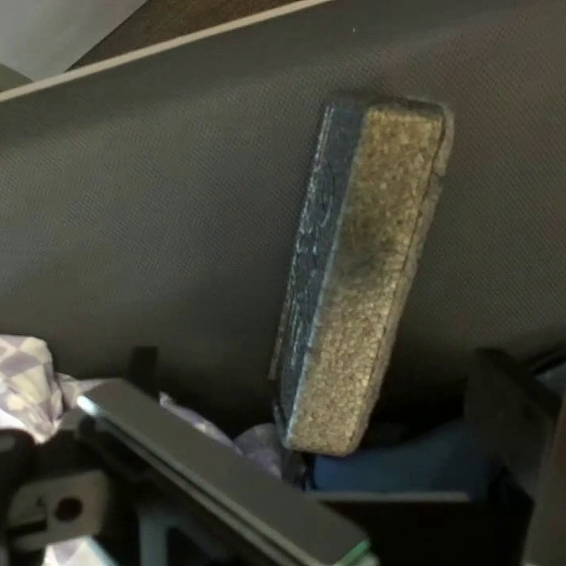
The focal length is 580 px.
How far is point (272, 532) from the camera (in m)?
0.075
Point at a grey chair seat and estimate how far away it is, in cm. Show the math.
Location: (73, 217)
Edge pixels: (166, 49), (184, 401)
Apparent span = √((184 - 166)² + (401 - 49)²) = 352 px
Physical span ≈ 14.9 cm
Distance from the camera = focal length × physical span / apparent span = 580 × 14.9 / 352 = 24.6 cm
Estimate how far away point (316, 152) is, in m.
0.223
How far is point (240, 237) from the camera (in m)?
0.237
